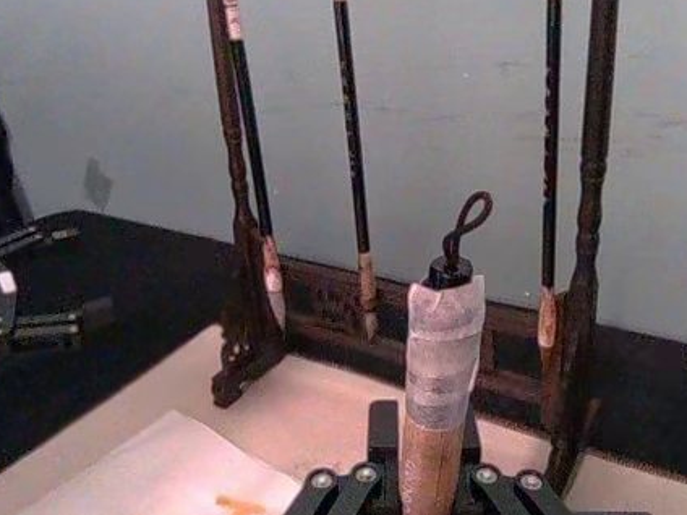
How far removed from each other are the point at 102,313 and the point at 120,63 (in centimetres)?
43.2

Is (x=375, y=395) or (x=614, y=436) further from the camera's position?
(x=375, y=395)

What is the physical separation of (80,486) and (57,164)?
62.6cm

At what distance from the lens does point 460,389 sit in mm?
121

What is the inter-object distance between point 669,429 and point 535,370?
113mm

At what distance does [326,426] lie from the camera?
47.5cm

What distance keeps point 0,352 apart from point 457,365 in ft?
1.268

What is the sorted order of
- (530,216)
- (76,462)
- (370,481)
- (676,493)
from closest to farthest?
(370,481)
(676,493)
(76,462)
(530,216)

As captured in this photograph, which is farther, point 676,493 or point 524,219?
point 524,219

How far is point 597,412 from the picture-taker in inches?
17.59

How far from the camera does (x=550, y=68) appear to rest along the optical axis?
0.294 m

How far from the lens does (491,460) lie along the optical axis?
0.425 m

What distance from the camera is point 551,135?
30.8cm

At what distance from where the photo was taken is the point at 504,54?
0.492 m

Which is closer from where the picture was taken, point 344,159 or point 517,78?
point 517,78

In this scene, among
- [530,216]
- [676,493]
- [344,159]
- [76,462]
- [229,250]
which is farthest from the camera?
[229,250]

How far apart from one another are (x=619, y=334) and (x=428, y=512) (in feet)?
1.454

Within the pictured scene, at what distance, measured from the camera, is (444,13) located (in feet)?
1.660

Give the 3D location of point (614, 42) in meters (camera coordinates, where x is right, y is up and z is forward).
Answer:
(0.127, 0.100, 0.284)

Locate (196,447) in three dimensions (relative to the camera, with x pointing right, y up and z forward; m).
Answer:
(-0.103, -0.134, 0.469)

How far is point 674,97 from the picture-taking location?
43.3 centimetres

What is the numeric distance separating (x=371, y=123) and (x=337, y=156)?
0.058 meters

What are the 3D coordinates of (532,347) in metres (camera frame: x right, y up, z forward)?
(0.118, -0.056, 0.393)
